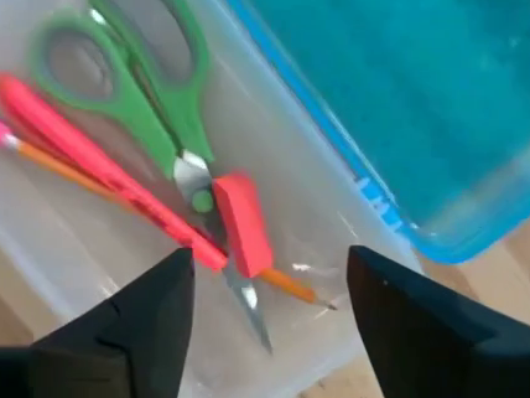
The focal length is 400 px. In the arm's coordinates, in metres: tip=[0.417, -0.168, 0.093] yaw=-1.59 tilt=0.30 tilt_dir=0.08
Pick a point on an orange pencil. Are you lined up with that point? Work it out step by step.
Orange pencil: pixel (39, 156)
Where the gripper would land: (265, 221)
Offset right in the image ≈ -0.110 m
Offset up in the image ≈ 0.031 m
Image right, in the arm's axes = (cos(yaw), sin(yaw)) = (cos(-1.59), sin(-1.59)) = (-0.019, -1.000)
Image up, in the arm's axes = (-sin(yaw), cos(yaw)) = (1.000, -0.019)
Move = offset right × image right + offset up × image up = -0.110 × (-0.019, -1.000) + 0.031 × (1.000, -0.019) = (0.033, 0.109) m
Goal = tip + move = (0.417, -0.168) + (0.033, 0.109) = (0.450, -0.059) m
Length of the move = √(0.033² + 0.109²) = 0.114 m
Lined up (within 0.02 m)? 0.114 ≥ 0.02, so no
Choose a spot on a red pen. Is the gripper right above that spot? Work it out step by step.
Red pen: pixel (83, 144)
Where the gripper would land: (265, 221)
Offset right in the image ≈ -0.085 m
Offset up in the image ≈ 0.036 m
Image right, in the arm's axes = (cos(yaw), sin(yaw)) = (cos(-1.59), sin(-1.59)) = (-0.019, -1.000)
Image up, in the arm's axes = (-sin(yaw), cos(yaw)) = (1.000, -0.019)
Move = offset right × image right + offset up × image up = -0.085 × (-0.019, -1.000) + 0.036 × (1.000, -0.019) = (0.038, 0.084) m
Goal = tip + move = (0.417, -0.168) + (0.038, 0.084) = (0.455, -0.084) m
Length of the move = √(0.038² + 0.084²) = 0.092 m
Lined up (within 0.02 m)? 0.092 ≥ 0.02, so no
